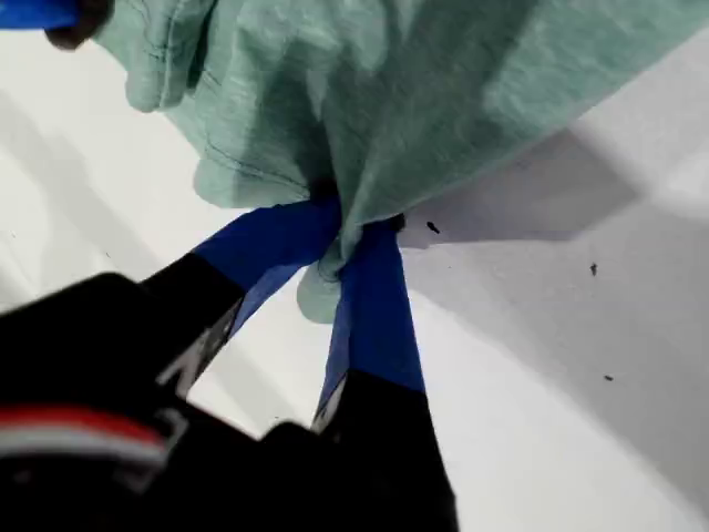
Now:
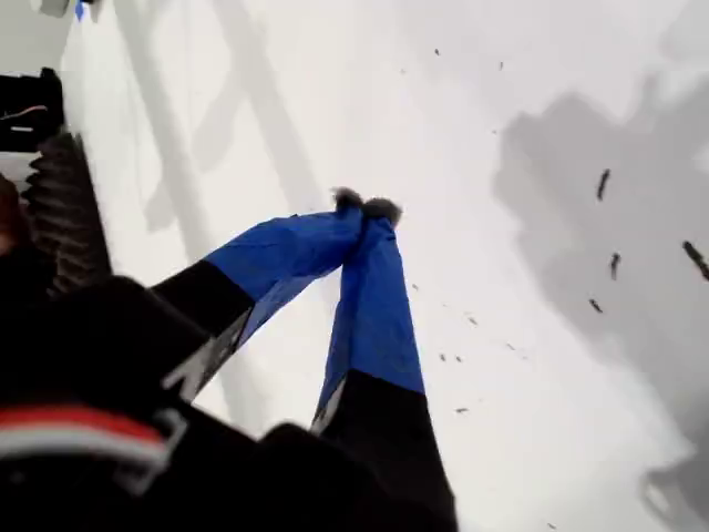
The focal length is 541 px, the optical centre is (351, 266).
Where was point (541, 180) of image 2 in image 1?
[605, 401]
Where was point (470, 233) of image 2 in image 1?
[509, 451]
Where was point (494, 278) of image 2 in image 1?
[565, 505]
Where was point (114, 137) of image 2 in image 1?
out of view
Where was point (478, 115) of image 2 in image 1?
[471, 311]
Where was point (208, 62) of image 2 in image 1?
[36, 218]
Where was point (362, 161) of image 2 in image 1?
[311, 350]
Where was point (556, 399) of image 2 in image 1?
out of view
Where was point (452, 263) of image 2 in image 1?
[493, 480]
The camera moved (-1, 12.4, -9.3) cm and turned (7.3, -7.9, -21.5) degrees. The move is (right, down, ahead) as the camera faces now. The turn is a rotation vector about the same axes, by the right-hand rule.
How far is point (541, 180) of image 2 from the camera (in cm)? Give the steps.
Match in image 1: (605, 401)
Lens distortion: small
Without the rotation = (605, 401) rotated by (-7.3, 7.9, 21.5) degrees = (626, 600)
Parallax in y = 600 - 180 = 420 px
Pixels from centre = 600 - 266 = 334 px
Depth = (focal length * move down - pixels from centre * move ahead) / parallax = (541 * 12.4 - 334 * (-9.3)) / 420 = (6708.4 - (-3106.2)) / 420 = 9814.6 / 420 = 23.4 cm
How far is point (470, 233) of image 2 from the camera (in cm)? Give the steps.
Match in image 1: (509, 451)
Lens distortion: small
Without the rotation = (509, 451) rotated by (-7.3, 7.9, 21.5) degrees = (502, 607)
Parallax in y = 607 - 233 = 374 px
Pixels from centre = 607 - 266 = 341 px
Depth = (focal length * move down - pixels from centre * move ahead) / parallax = (541 * 12.4 - 341 * (-9.3)) / 374 = (6708.4 - (-3171.3)) / 374 = 9879.7 / 374 = 26.4 cm
